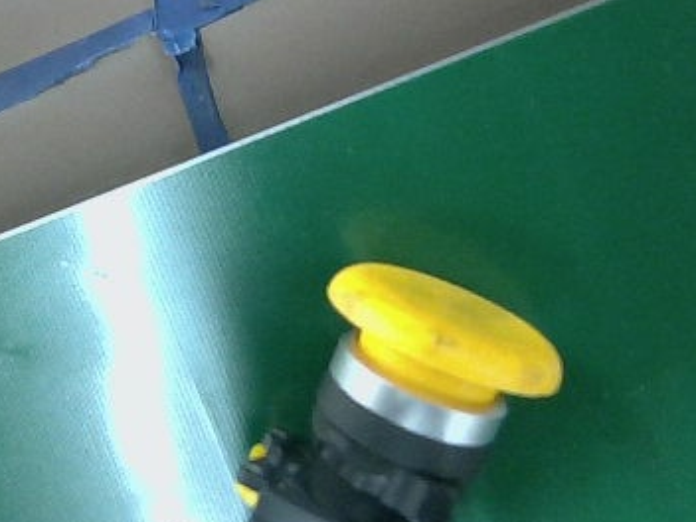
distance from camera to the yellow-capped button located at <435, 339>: 14.8 cm
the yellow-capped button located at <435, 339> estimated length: 4.1 cm
